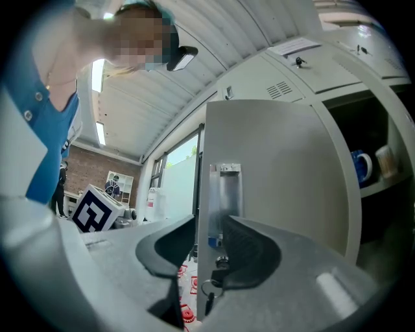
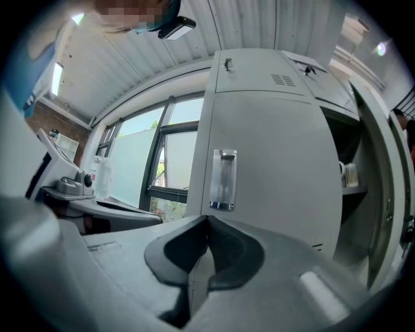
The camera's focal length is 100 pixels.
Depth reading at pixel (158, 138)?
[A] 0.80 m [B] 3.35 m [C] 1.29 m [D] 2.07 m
C
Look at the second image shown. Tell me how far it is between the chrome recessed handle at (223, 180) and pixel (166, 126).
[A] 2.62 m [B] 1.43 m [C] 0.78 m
B
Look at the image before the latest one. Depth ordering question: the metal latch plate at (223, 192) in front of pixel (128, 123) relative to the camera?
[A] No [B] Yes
B
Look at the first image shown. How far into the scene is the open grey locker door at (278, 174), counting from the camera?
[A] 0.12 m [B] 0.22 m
A
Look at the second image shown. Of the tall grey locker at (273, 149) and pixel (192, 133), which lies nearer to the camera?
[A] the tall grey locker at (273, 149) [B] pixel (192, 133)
A
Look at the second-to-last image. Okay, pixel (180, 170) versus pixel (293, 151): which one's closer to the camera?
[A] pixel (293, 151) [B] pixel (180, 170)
A
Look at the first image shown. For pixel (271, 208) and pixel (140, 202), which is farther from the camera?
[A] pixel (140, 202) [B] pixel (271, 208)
A
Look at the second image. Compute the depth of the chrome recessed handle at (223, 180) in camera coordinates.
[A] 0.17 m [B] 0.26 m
A
